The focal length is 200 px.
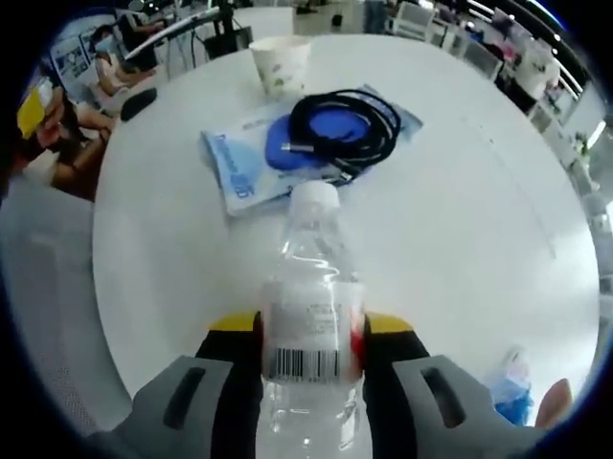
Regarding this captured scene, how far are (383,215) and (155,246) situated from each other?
20.3cm

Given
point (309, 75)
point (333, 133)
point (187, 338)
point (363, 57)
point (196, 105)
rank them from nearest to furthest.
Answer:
point (187, 338), point (333, 133), point (196, 105), point (309, 75), point (363, 57)

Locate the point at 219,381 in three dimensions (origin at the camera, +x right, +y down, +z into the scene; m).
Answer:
(-0.031, 0.053, 0.049)

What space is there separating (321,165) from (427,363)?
0.15 metres

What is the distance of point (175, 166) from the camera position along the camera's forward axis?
0.18 m

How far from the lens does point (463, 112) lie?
243 mm

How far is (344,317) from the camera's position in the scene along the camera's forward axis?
0.08m

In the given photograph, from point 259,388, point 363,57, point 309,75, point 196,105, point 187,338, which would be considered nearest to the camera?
point 259,388

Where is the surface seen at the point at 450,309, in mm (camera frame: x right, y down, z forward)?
(113, 68, 126)

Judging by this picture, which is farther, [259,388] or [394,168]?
[394,168]

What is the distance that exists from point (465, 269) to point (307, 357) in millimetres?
154

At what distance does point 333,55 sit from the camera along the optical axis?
0.30 meters

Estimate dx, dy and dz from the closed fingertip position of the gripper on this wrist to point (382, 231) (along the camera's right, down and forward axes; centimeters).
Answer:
(4.4, -5.0, 2.5)

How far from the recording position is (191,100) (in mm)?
240

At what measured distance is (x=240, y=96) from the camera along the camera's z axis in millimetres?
233

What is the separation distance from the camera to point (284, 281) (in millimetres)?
84

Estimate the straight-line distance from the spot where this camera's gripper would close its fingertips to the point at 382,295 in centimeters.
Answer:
4.0

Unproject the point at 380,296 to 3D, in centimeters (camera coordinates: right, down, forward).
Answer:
(4.9, 5.1, 13.3)

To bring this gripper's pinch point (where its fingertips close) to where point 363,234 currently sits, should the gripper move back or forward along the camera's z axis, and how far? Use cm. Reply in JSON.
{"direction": "forward", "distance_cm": 2.4}

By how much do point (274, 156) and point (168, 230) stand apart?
119 millimetres

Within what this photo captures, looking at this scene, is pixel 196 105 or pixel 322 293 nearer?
pixel 322 293

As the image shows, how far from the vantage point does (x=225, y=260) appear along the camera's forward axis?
143 millimetres

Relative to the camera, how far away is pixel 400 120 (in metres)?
0.18

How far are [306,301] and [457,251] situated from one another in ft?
0.48

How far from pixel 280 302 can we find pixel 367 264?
82 millimetres

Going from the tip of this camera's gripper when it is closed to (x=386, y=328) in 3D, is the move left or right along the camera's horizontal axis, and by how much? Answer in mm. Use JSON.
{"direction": "right", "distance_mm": 25}

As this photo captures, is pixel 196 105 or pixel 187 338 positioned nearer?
pixel 187 338
